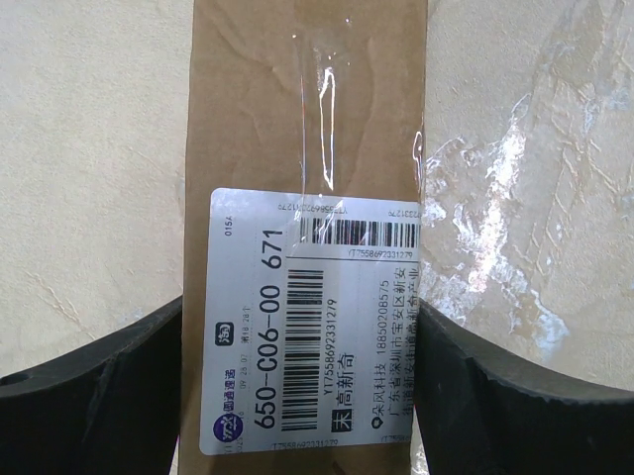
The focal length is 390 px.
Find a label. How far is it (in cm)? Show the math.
Pixel: (311, 311)
Edges: (305, 447), (316, 196)
Apparent size = √((316 - 305)² + (447 - 196)²) = 251 px
Physical size ≈ 7.0 cm
Distance = focal length × physical size / apparent size = 390 × 7.0 / 251 = 10.9 cm
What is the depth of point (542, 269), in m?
0.18
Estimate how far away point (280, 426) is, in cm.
10.5
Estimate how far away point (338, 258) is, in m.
0.11
